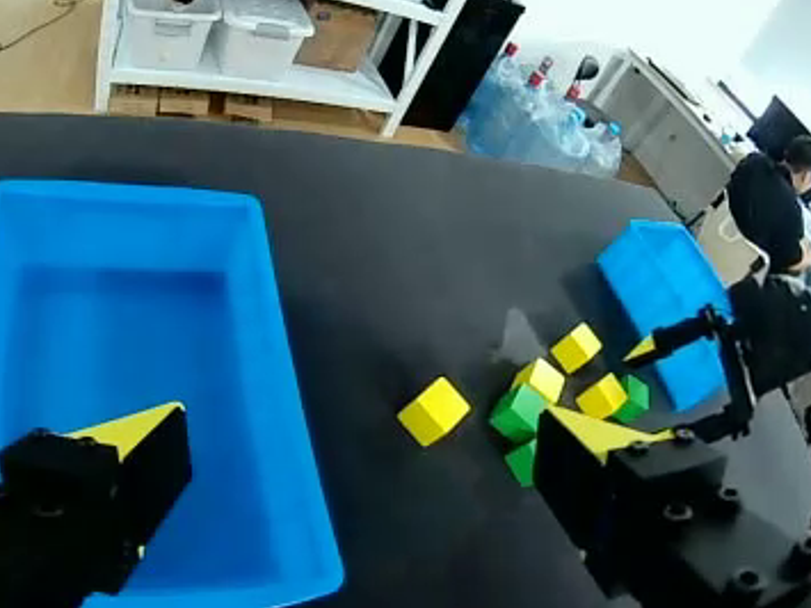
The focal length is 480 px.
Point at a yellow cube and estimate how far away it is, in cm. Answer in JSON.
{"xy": [437, 410], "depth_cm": 29.2}
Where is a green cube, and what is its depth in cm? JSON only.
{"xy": [517, 410], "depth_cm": 31.6}
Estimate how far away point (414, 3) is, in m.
1.48
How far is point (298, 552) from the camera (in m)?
0.20
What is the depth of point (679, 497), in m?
0.06
